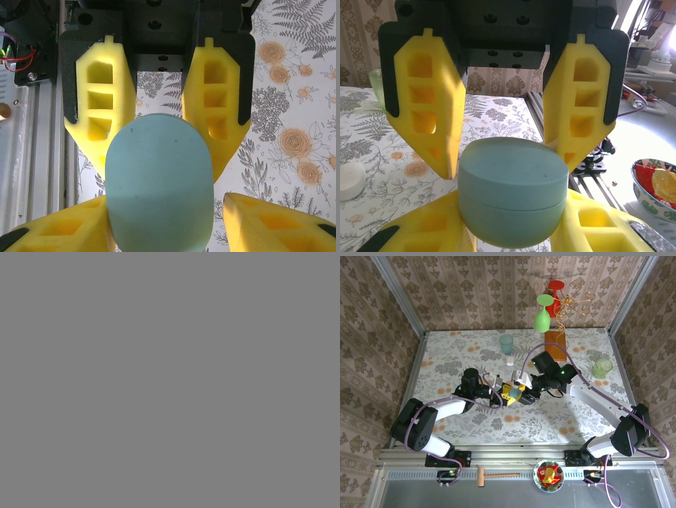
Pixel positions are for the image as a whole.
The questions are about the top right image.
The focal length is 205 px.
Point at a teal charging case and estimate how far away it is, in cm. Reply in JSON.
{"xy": [513, 199], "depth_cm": 5.8}
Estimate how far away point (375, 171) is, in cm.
33.6
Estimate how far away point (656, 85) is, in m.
1.097
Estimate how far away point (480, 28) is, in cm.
10.7
